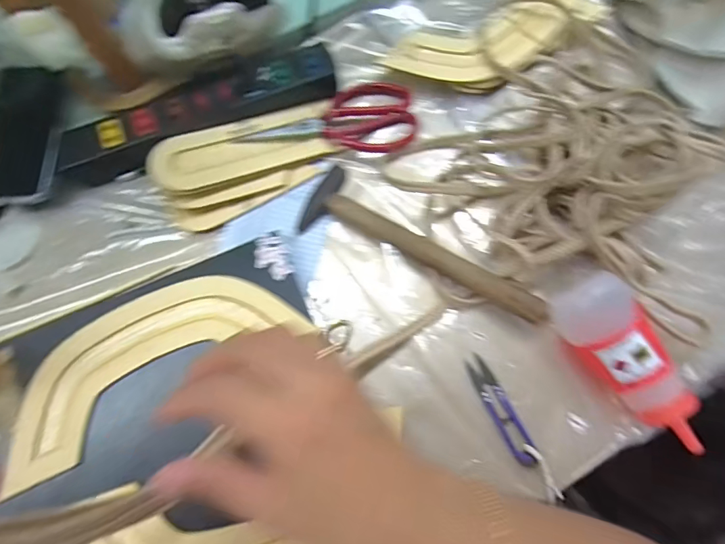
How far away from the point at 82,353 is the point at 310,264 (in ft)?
0.717

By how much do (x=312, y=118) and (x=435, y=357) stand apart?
285 mm

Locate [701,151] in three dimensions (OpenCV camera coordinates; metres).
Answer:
(0.283, -0.100, 0.357)

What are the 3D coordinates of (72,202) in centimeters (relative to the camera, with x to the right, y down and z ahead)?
(-30.7, -7.3, 45.3)

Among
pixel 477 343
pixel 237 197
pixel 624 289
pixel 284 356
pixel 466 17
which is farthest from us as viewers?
pixel 466 17

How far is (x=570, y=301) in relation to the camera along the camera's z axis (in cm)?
37.3

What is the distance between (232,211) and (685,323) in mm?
439

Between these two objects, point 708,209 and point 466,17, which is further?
point 466,17

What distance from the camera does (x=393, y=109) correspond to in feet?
1.573

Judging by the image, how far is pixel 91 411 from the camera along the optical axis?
372 millimetres

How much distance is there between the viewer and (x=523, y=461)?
36.6cm

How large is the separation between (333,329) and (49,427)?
0.255 m

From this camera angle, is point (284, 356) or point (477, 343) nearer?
point (284, 356)

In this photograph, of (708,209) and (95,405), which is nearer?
(95,405)

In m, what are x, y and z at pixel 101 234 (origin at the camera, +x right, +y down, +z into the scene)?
(-0.274, -0.039, 0.448)

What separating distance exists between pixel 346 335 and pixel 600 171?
26.9 cm

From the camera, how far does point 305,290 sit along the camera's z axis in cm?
41.1

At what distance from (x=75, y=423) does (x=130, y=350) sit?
7.2 cm

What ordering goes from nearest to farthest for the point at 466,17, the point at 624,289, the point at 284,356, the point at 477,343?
the point at 284,356
the point at 624,289
the point at 477,343
the point at 466,17

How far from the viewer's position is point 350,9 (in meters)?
0.504

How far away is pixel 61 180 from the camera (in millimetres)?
441

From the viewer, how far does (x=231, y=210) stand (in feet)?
1.459

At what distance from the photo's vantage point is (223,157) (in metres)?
0.445
